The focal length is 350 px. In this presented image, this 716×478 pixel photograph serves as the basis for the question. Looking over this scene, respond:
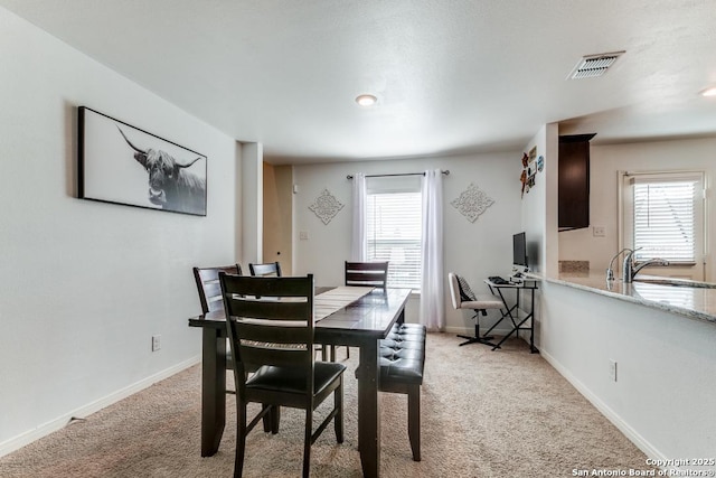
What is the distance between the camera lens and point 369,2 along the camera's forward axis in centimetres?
169

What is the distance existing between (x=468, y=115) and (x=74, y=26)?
2858 mm

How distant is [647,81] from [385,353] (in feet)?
8.61

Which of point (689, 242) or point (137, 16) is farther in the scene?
point (689, 242)

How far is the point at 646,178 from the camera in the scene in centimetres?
392

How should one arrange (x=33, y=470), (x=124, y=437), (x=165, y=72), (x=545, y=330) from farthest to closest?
1. (x=545, y=330)
2. (x=165, y=72)
3. (x=124, y=437)
4. (x=33, y=470)

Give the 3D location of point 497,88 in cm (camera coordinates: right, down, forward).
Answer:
(105, -113, 262)

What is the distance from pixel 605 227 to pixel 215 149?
4416 millimetres

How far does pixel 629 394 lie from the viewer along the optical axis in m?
2.04

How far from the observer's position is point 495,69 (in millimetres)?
2328

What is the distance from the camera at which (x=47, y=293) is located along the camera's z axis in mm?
2016

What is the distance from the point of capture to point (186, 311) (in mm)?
3109

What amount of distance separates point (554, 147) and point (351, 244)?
2.64 m

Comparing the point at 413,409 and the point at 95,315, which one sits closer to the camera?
the point at 413,409

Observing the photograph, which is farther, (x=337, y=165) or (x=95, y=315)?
(x=337, y=165)

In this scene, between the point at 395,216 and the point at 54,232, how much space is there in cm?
358

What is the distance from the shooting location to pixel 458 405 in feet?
7.98

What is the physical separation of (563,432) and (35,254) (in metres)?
3.22

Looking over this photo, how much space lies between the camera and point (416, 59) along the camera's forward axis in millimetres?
2205

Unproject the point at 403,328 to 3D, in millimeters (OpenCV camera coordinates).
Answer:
(351, 694, 2699)

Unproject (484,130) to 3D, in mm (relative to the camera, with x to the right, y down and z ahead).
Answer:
(1304, -1114, 3576)

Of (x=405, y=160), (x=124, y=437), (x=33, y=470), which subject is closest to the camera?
(x=33, y=470)

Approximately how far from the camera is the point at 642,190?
12.9 feet
